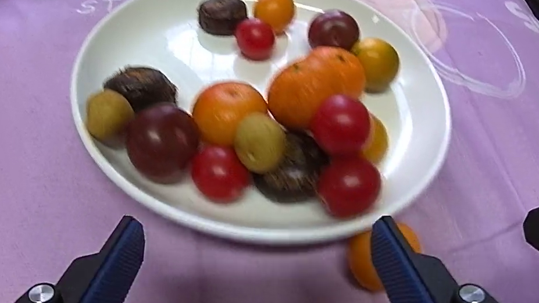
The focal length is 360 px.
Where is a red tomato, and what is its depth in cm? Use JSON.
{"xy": [217, 171], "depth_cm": 17.3}
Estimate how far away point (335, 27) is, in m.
0.255
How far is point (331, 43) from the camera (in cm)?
25.7
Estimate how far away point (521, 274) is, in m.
0.176
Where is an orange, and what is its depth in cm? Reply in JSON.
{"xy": [220, 106], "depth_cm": 19.1}
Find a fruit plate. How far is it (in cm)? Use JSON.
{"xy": [156, 29], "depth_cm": 27.2}
